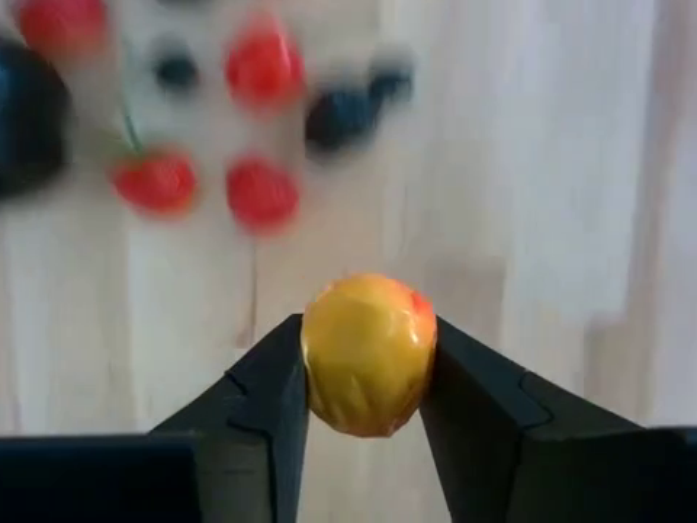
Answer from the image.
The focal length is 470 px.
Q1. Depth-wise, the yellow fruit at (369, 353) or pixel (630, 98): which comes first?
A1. the yellow fruit at (369, 353)

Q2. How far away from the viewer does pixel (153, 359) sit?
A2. about 0.170 meters

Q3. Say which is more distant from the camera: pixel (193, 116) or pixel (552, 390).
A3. pixel (193, 116)

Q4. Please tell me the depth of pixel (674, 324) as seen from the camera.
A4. about 0.173 meters

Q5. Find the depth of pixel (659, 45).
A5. about 0.159 meters

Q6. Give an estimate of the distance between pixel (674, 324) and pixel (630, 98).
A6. about 0.081 meters

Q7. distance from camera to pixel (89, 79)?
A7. about 0.154 meters

